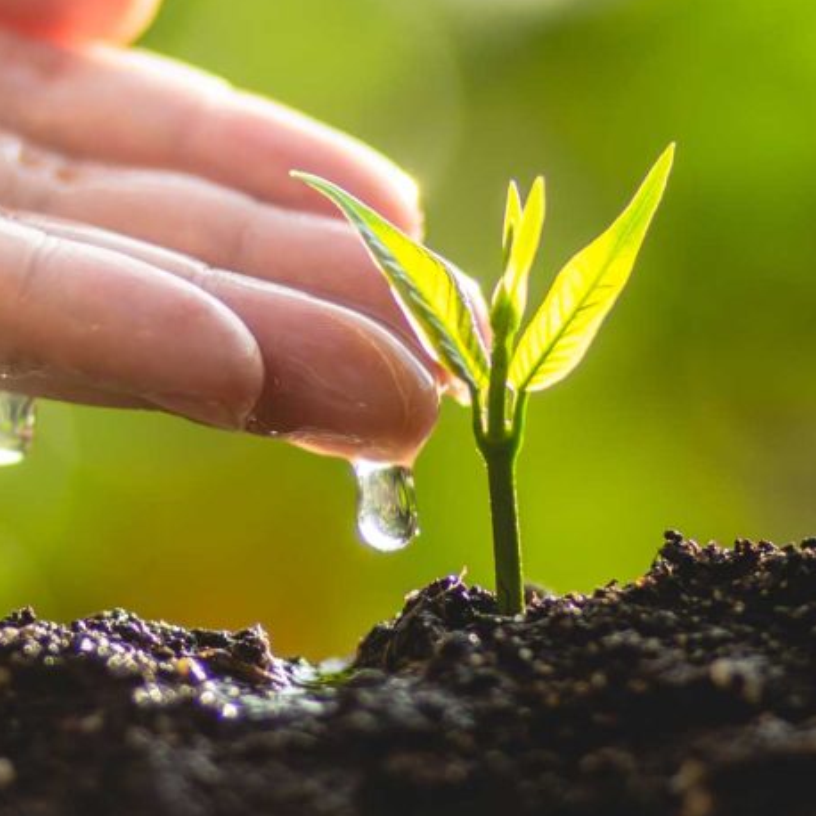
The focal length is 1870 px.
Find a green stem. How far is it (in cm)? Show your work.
Position in the image: (503, 492)
Edge pixels: (497, 385), (510, 613)
Apparent size = √((510 - 497)² + (613 - 385)²) = 228 px
Physical size ≈ 2.3 cm
Distance = focal length · physical size / apparent size = 1870 · 2.3 / 228 = 18.9 cm
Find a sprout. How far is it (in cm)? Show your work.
Position in the image: (506, 318)
Edge pixels: (499, 604), (514, 186)
Apparent size = √((514 - 499)² + (604 - 186)²) = 418 px
Physical size ≈ 4.3 cm
Distance = focal length · physical size / apparent size = 1870 · 4.3 / 418 = 19.2 cm
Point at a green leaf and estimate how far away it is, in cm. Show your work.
Position in the image: (587, 291)
Edge pixels: (522, 391), (672, 145)
Apparent size = √((672 - 522)² + (391 - 145)²) = 288 px
Physical size ≈ 2.9 cm
Distance = focal length · physical size / apparent size = 1870 · 2.9 / 288 = 18.8 cm
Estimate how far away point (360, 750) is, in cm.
16.5
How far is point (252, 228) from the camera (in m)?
0.23
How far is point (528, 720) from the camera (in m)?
0.17
